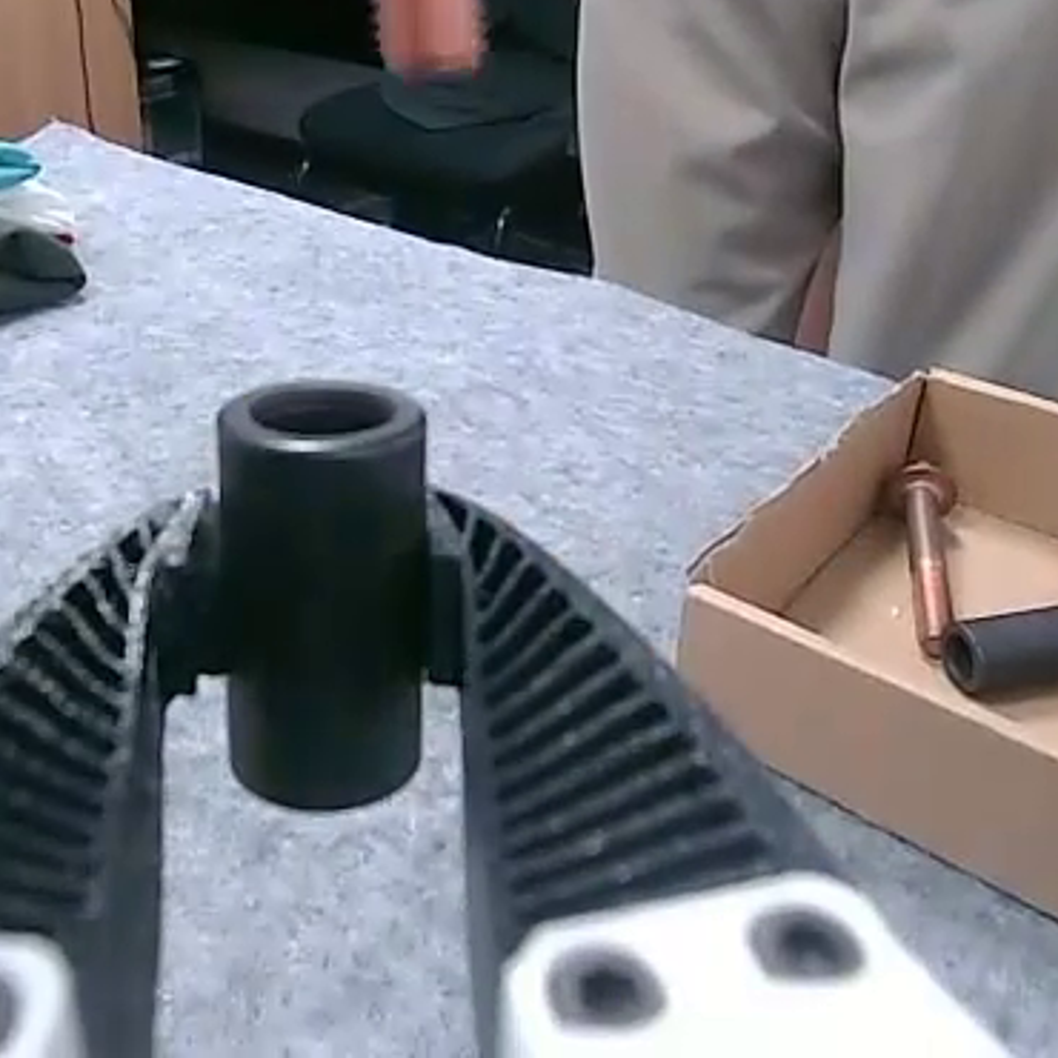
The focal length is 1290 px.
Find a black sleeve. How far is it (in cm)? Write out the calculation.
Location: (321, 596)
Edges: (321, 381), (321, 810)
Size in the image = 810 - 381 = 429 px
Physical size ≈ 4.4 cm
Depth = focal length * physical size / size in the image = 1290 * 4.4 / 429 = 13.2 cm
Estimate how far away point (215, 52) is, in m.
2.85
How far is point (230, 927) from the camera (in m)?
0.27
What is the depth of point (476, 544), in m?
0.13
